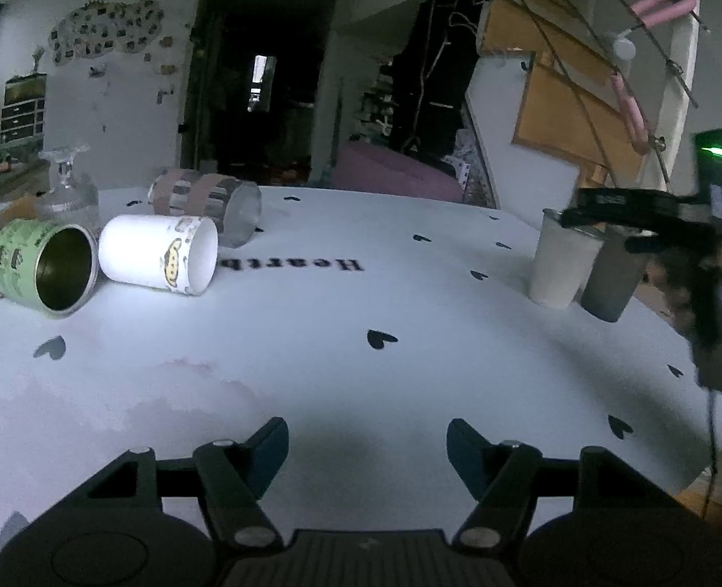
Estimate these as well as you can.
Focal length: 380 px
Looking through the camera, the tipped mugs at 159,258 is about 10 in away.
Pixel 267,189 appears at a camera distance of 24 in.
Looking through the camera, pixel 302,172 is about 110 in away.
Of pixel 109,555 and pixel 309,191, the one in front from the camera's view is pixel 109,555.
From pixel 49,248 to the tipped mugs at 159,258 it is 4 in.
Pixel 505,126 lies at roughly 32 in from the camera.
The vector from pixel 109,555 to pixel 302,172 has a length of 116 in.
